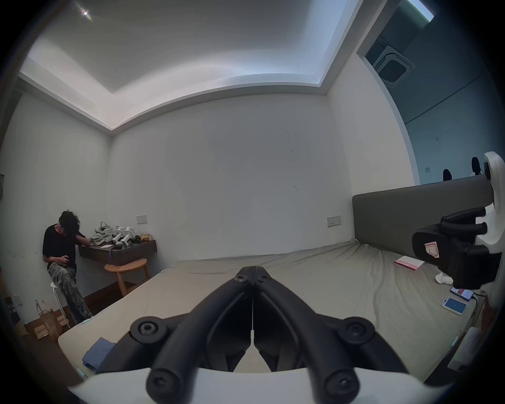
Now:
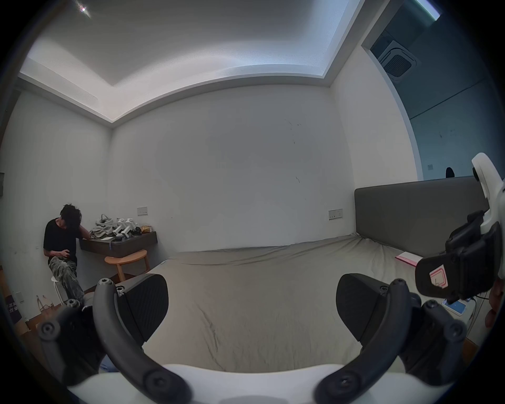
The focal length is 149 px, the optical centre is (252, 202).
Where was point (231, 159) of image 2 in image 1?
[230, 169]
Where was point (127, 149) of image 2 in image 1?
[127, 157]
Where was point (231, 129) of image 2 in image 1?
[229, 138]
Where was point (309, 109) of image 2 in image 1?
[306, 117]
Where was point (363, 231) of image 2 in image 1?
[361, 237]
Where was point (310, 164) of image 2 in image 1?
[308, 172]
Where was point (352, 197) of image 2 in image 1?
[350, 204]
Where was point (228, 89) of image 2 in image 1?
[226, 99]
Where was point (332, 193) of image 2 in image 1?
[330, 200]
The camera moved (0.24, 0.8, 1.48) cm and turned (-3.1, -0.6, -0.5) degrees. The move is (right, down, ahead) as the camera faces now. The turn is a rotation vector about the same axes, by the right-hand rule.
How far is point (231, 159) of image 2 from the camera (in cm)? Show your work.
Match in image 1: (230, 169)
Lens distortion: small
With the camera's turn undone = (230, 169) rotated by (3.1, 0.6, 0.5) degrees = (232, 160)
Shift in x = 232 - 231 = 1 px, too small to triangulate
Depth by eye: about 147.1 cm
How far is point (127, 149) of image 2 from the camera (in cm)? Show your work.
Match in image 1: (127, 157)
Lens distortion: too large to triangulate
Depth by eye: about 150.7 cm
